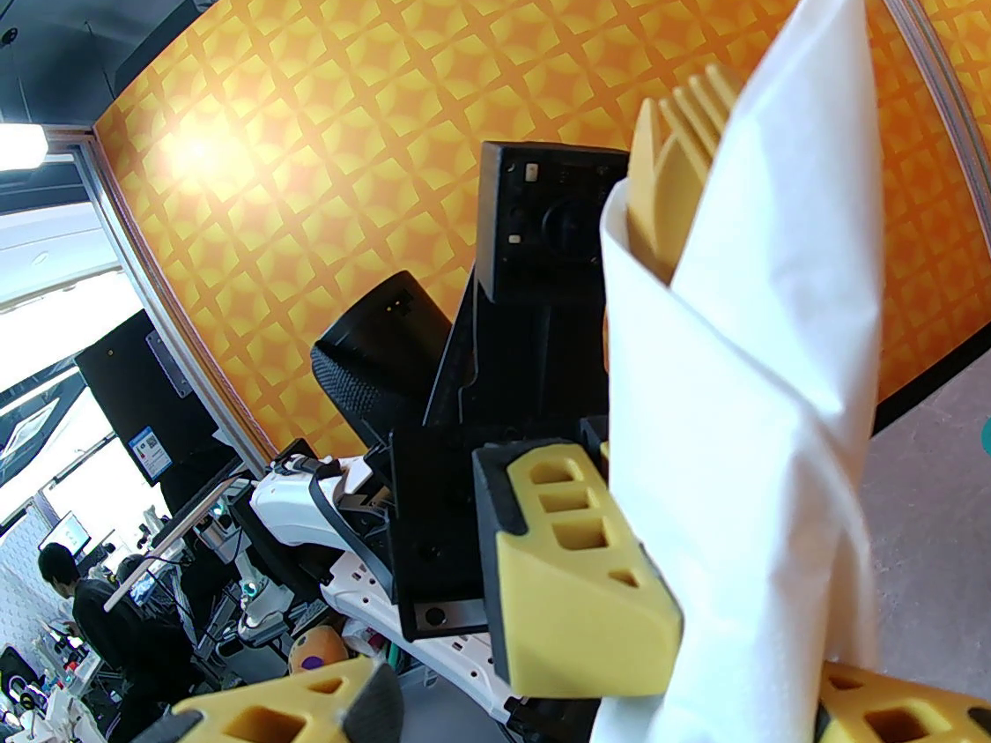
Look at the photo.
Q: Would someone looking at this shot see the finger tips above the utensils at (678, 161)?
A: no
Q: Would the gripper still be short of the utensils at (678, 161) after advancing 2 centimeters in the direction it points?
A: yes
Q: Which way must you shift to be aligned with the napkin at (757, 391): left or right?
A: right
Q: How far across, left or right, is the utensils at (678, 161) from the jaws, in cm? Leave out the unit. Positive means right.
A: +1.4
